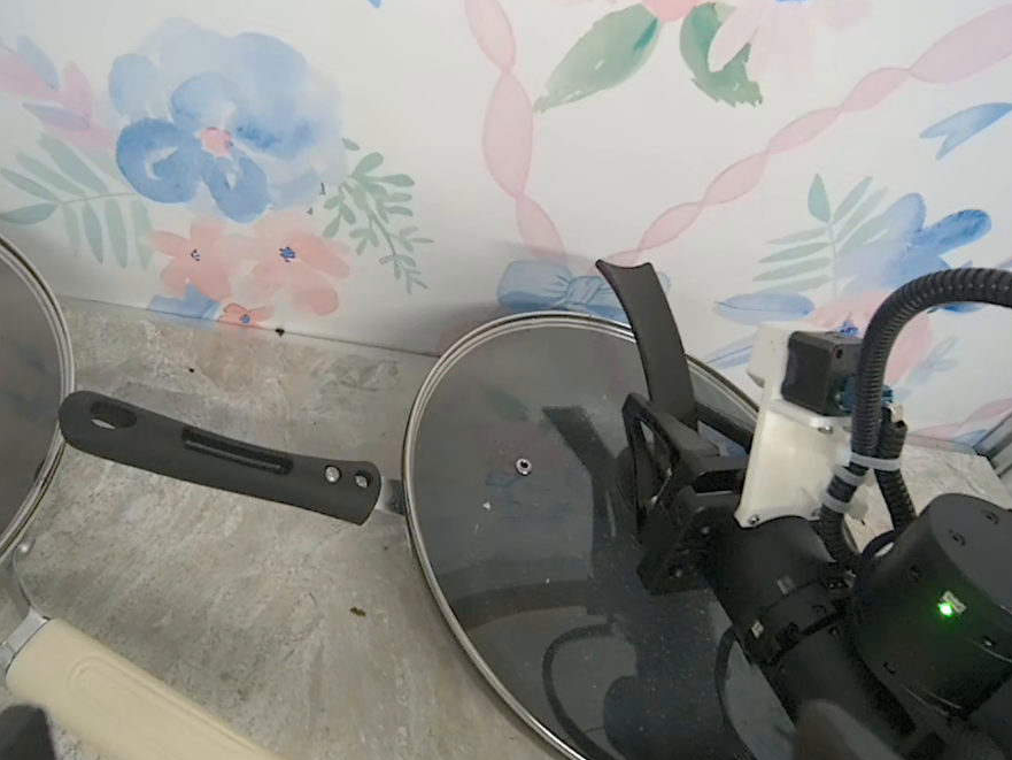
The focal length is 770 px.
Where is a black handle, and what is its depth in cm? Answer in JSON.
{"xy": [114, 430], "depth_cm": 37.0}
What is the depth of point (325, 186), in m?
0.546
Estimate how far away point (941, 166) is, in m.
0.576
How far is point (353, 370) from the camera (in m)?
0.599
